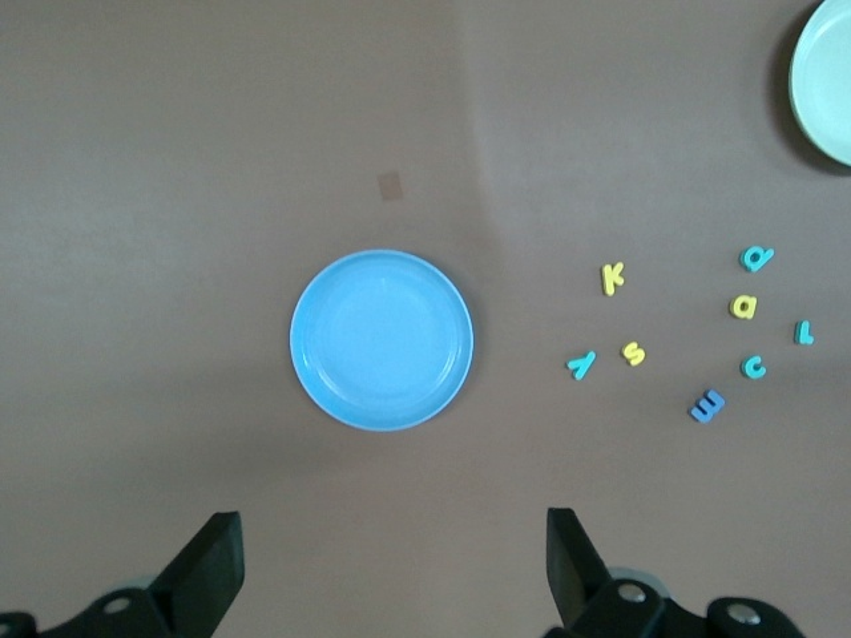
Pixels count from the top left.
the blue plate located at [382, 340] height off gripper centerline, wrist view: up 0.8 centimetres
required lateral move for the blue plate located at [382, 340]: left
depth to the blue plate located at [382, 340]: 57.8 centimetres
